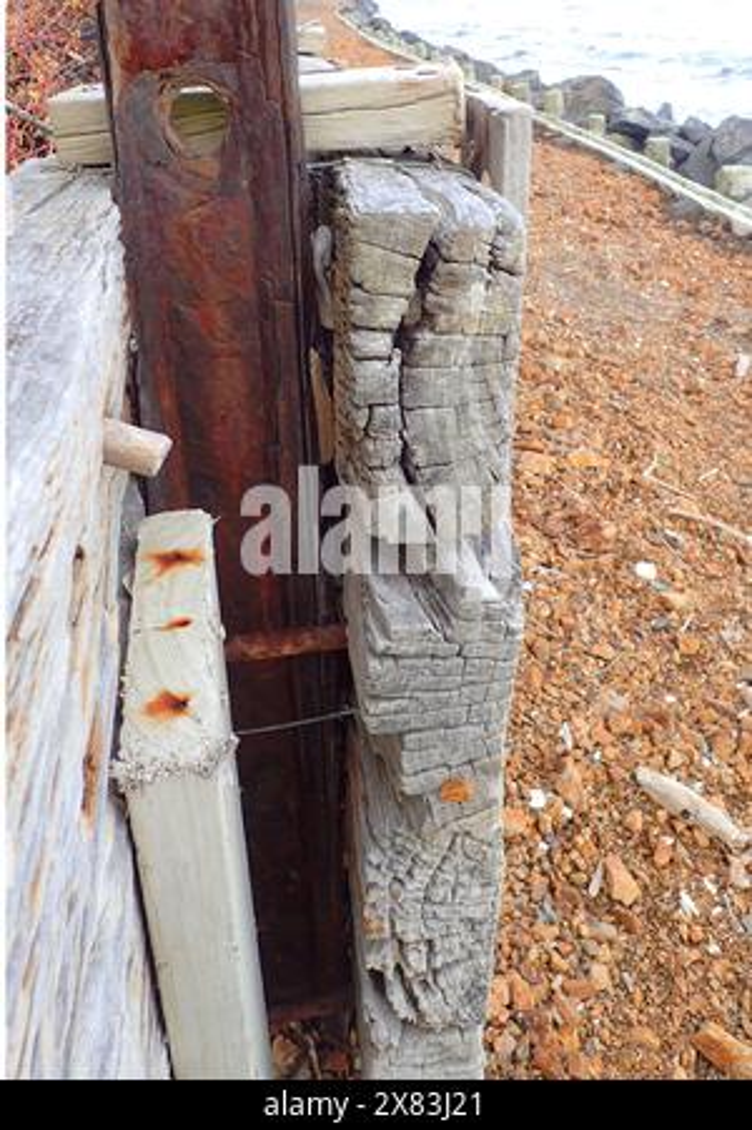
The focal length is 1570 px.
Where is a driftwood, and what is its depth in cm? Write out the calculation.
Location: (432, 620)
Edges: (424, 169), (432, 1071)
Span in pixels = sqrt((432 - 424)**2 + (1071 - 169)**2) = 902 px
Actual span ~ 93.2 cm
Depth = focal length * actual span / span in pixels = 1570 * 93.2 / 902 = 162.2 cm
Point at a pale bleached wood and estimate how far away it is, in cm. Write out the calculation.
Location: (191, 808)
Edges: (161, 517), (216, 1078)
Span in pixels = sqrt((216 - 161)**2 + (1078 - 517)**2) = 564 px
Actual span ~ 53.3 cm
Depth = focal length * actual span / span in pixels = 1570 * 53.3 / 564 = 148.4 cm
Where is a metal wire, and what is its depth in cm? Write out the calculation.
Location: (302, 722)
Edges: (236, 735), (359, 712)
Span in pixels = sqrt((359 - 236)**2 + (735 - 712)**2) = 125 px
Actual span ~ 14.9 cm
Depth = focal length * actual span / span in pixels = 1570 * 14.9 / 125 = 187.1 cm
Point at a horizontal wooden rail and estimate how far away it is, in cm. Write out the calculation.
Location: (322, 98)
Edges: (51, 124), (462, 103)
Span in pixels = sqrt((462 - 51)**2 + (124 - 103)**2) = 412 px
Actual span ~ 44.0 cm
Depth = focal length * actual span / span in pixels = 1570 * 44.0 / 412 = 167.7 cm
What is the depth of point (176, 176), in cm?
162.0
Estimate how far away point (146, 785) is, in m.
1.41
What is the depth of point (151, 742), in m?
1.42
